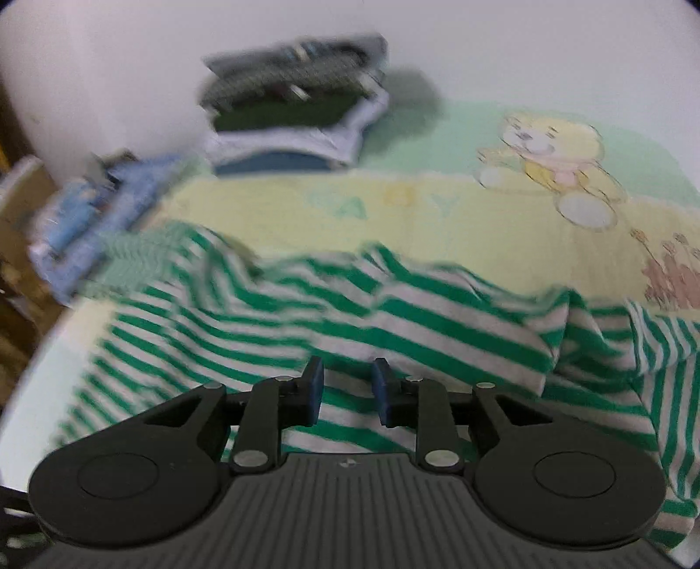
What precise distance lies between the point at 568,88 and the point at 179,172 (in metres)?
0.727

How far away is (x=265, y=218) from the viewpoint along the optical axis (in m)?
0.339

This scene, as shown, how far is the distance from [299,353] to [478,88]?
1.562 feet

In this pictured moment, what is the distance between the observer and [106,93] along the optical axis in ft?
2.090

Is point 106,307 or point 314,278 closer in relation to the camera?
point 314,278

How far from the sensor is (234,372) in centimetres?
19.9

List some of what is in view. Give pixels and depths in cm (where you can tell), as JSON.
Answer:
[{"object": "bear", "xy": [547, 149], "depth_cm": 31.9}, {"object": "green-and-white striped shirt", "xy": [394, 315]}]

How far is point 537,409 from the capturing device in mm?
71

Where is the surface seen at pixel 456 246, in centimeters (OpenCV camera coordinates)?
(8.6, -3.1, 24.8)

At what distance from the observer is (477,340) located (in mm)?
150

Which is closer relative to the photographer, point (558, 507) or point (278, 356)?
point (558, 507)

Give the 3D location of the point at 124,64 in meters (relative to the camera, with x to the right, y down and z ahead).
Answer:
(-0.578, -0.572, 0.547)

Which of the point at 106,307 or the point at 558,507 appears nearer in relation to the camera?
the point at 558,507

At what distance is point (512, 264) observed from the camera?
223 millimetres

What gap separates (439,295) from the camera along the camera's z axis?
0.539 ft

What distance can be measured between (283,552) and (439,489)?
0.092 feet

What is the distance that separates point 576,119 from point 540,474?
1.700ft

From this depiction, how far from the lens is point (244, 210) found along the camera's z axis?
1.187ft
